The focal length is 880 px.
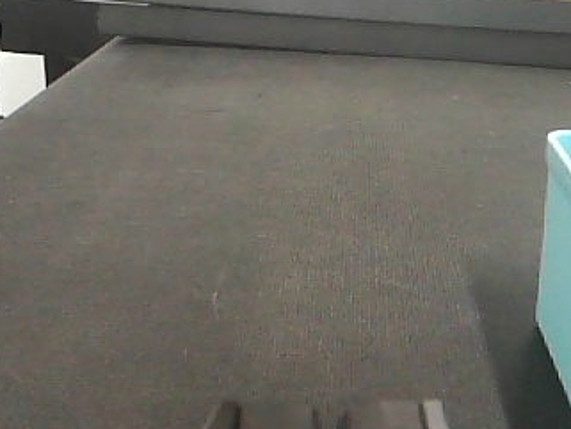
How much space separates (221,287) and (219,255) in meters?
0.040

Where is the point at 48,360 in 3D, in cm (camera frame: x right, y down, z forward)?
(-11.0, 6.8, 41.5)

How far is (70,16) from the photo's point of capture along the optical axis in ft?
3.908

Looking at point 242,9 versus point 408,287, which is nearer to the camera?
point 408,287

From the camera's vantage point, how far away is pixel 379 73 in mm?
969

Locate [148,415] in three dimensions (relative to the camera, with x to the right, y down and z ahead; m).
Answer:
(-0.058, 0.086, 0.377)

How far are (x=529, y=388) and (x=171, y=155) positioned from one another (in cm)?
37.3

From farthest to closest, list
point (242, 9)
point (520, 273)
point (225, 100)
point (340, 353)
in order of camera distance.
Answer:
point (242, 9) > point (225, 100) > point (520, 273) > point (340, 353)

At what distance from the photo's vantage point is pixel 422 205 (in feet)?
1.997

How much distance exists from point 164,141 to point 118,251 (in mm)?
215

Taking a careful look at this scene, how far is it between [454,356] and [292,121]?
0.401 metres

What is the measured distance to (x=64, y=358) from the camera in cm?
41.5

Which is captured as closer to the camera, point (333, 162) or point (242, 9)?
point (333, 162)

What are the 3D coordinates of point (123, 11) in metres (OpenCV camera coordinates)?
(-0.191, -0.240, 1.045)

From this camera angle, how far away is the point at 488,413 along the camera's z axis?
38.5cm

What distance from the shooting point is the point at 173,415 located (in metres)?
0.377

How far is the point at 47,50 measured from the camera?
1190 millimetres

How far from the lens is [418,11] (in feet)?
3.238

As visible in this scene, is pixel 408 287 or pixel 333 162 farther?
pixel 333 162

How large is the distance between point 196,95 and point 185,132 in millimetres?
121

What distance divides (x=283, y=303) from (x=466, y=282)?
110 millimetres

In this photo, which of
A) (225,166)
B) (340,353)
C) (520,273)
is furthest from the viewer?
(225,166)

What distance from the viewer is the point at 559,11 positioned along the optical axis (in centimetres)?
95.6
